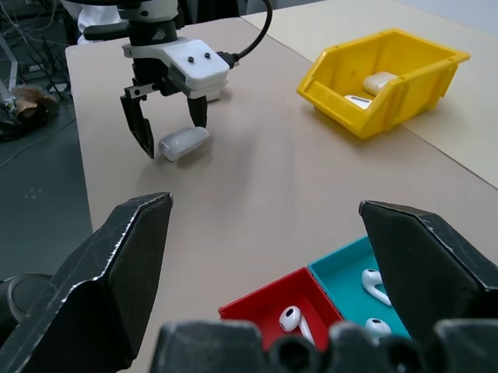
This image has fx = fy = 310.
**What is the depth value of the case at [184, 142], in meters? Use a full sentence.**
The distance from the camera to the case at [184, 142] is 0.366 m.

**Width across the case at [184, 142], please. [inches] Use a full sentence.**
To fit around the case at [184, 142], the fingers should spread 1.1 in.

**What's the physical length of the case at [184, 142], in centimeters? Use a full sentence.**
The span of the case at [184, 142] along its longest direction is 6.0 cm.

